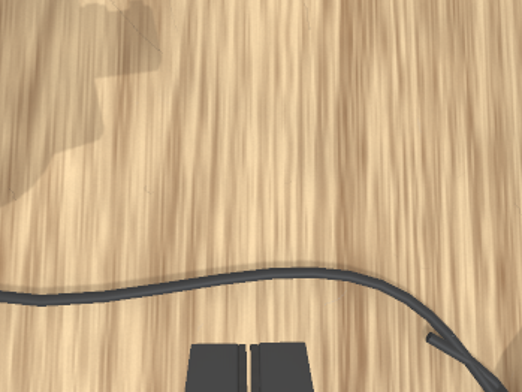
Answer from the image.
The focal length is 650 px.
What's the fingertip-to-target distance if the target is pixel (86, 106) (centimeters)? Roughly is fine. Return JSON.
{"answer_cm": 15}
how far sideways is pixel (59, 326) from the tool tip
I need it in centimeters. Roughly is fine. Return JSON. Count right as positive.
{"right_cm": -6}
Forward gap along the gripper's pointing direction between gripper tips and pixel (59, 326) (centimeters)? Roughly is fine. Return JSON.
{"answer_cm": 8}
